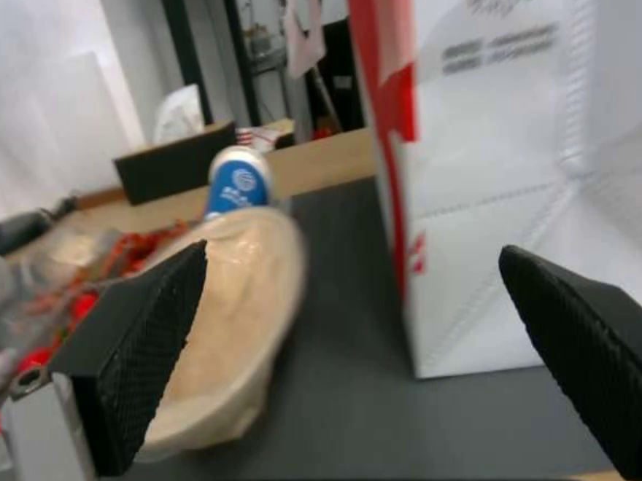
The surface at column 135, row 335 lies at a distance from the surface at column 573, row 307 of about 10 cm.
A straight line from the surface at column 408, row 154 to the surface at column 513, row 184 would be 6 cm long.
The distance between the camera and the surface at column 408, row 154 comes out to 19 cm.
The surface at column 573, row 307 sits 9 cm from the camera.
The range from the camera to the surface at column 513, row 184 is 19 cm.
